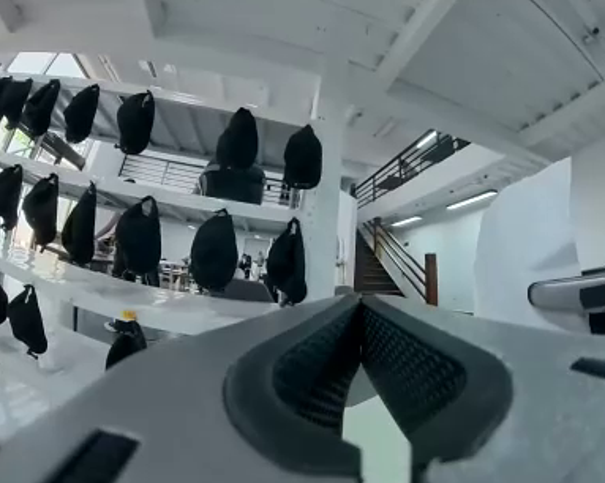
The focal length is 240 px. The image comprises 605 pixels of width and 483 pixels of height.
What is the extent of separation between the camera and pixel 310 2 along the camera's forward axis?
1.064m

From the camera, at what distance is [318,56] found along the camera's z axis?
1.499 m

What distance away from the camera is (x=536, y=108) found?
4.784 ft

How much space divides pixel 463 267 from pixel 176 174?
6.798m

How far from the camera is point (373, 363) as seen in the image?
0.100m

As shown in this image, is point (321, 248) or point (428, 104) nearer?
point (321, 248)

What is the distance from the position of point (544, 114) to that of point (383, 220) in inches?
155.16

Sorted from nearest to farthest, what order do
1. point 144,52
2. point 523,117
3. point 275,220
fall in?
1. point 275,220
2. point 144,52
3. point 523,117

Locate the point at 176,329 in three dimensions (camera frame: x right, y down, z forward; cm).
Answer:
(-41.7, 29.9, 78.3)

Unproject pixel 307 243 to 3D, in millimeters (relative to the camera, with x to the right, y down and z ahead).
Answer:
(16, 9, 873)

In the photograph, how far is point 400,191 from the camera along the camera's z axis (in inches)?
177.77

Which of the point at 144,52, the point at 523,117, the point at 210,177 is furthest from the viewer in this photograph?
the point at 523,117

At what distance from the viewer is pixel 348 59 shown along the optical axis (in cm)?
151.4

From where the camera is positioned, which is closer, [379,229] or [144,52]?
[144,52]

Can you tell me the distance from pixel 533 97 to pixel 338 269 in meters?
3.162

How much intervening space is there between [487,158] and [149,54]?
3.955 metres

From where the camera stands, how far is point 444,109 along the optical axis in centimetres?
169.8

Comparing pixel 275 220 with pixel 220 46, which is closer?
pixel 275 220

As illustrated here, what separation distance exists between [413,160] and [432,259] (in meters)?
2.023

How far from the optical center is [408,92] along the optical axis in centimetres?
163.3

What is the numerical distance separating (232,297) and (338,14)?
6.327ft

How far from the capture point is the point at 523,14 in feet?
2.174

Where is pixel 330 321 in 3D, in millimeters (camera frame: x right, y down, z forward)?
(10, 30, 90)
